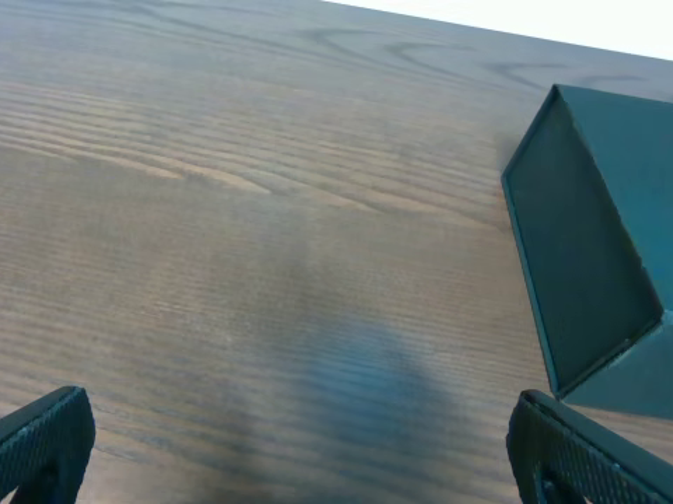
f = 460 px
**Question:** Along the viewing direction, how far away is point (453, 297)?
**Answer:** about 28.1 centimeters

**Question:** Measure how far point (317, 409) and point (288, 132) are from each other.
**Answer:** about 22.3 centimeters

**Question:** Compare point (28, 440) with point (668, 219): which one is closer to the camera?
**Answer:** point (28, 440)

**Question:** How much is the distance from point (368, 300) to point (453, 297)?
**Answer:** about 5.4 centimeters

